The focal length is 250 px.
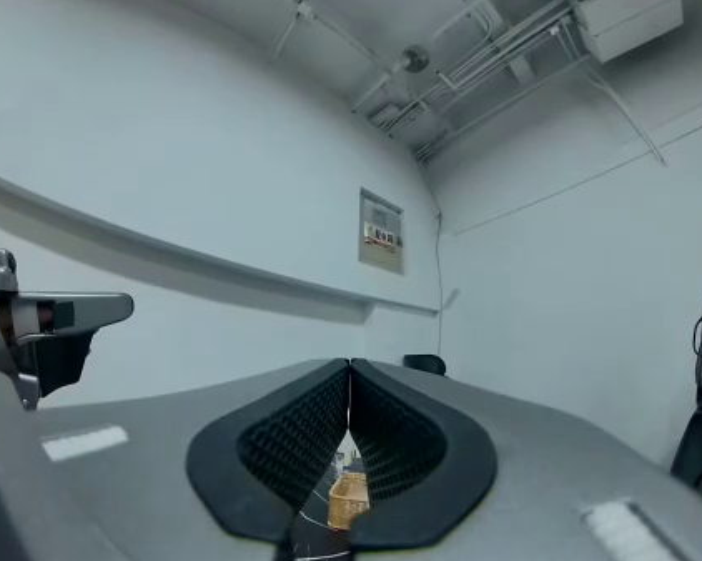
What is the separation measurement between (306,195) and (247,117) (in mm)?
559

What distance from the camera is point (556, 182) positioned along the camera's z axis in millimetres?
1354

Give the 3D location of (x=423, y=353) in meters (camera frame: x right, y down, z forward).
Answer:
(0.506, 0.525, 1.734)

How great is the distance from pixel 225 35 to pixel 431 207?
7.045ft

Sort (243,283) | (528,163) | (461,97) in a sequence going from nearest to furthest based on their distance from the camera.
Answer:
(243,283), (528,163), (461,97)

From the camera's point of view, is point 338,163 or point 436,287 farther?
point 436,287

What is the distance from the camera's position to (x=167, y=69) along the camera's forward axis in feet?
2.743

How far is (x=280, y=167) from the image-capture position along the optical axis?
121.6cm

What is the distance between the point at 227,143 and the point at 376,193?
3.411 feet

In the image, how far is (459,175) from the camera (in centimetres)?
200.6

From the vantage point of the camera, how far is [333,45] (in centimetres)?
130.8

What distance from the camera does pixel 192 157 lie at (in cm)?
91.7

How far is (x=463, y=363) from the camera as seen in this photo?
175.5 cm

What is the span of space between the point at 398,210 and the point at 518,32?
1631 mm

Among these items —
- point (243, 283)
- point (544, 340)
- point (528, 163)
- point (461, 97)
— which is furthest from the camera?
point (461, 97)

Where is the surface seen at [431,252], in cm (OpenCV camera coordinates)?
(65.9, -22.1, 197.4)

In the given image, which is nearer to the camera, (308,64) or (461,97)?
(308,64)

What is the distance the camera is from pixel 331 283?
1.297 metres

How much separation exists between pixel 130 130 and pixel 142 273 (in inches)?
24.55

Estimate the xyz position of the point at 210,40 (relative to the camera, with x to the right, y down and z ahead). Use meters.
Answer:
(-0.906, -1.460, 1.001)

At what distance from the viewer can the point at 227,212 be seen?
1000 millimetres

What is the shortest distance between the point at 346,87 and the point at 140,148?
1.589 metres

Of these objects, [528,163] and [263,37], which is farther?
[528,163]
